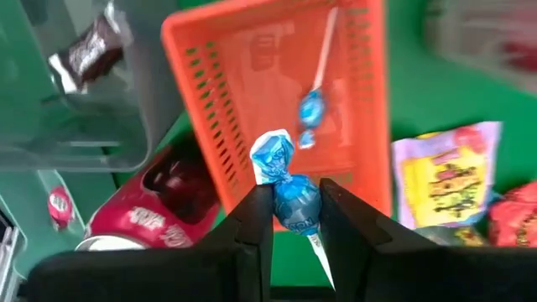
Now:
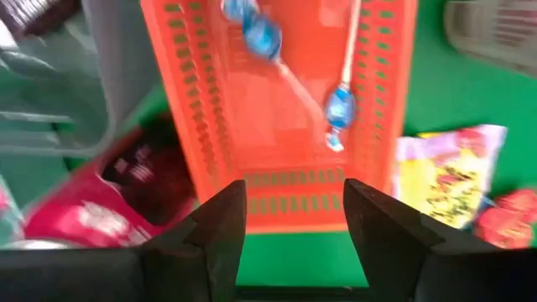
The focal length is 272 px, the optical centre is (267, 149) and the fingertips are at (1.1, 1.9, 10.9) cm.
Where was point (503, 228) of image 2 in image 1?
[515, 220]
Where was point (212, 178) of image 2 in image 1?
[233, 185]
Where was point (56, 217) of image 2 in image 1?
[115, 218]
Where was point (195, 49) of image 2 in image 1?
[212, 80]
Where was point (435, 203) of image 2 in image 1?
[438, 199]
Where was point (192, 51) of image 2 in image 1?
[209, 82]
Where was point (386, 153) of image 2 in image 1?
[377, 153]
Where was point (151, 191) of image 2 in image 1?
[183, 197]
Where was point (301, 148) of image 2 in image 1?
[311, 155]
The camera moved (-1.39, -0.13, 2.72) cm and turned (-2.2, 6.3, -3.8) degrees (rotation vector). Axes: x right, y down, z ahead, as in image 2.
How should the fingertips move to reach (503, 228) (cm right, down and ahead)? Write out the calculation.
Same point in image 1: (515, 220)
Lens distortion: small
With the camera's turn undone = (515, 220) rotated by (2.2, -6.3, 3.8) degrees = (459, 217)
Disparity in x = 459 − 503 = -44 px
Pixels from centre = 459 − 267 = 192 px
Depth = (focal length × move right − pixels from centre × move ahead) / disparity = (272 × (-1.39) − 192 × 2.72) / (-44) = (-378.08 − 522.24) / (-44) = -900.32 / (-44) = 20.5 cm
Right of the camera ≈ 18.0 cm
Down from the camera ≈ 6.0 cm
Offset = (right, down, depth) − fingertips = (18.0, 6.0, 20.5) − (1.1, 1.9, 10.9) = (16.9, 4.1, 9.6) cm
Between the fingers? no
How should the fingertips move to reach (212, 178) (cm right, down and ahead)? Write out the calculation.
Same point in image 1: (233, 185)
Lens distortion: small
With the camera's turn undone = (233, 185) rotated by (2.2, -6.3, 3.8) degrees = (200, 172)
Disparity in x = 200 − 212 = -12 px
Pixels from centre = 200 − 267 = -67 px
Depth = (focal length × move right − pixels from centre × move ahead) / disparity = (272 × (-1.39) − (-67) × 2.72) / (-12) = (-378.08 − (-182.24)) / (-12) = -195.84 / (-12) = 16.3 cm
Right of the camera = (x − centre x) × depth / focal length = (212 − 267) × 16.3 / 272 = -3.3 cm
Down from the camera = (y − centre y) × depth / focal length = (178 − 149) × 16.3 / 272 = 1.7 cm
Offset = (right, down, depth) − fingertips = (-3.3, 1.7, 16.3) − (1.1, 1.9, 10.9) = (-4.4, -0.2, 5.4) cm
Between the fingers? no
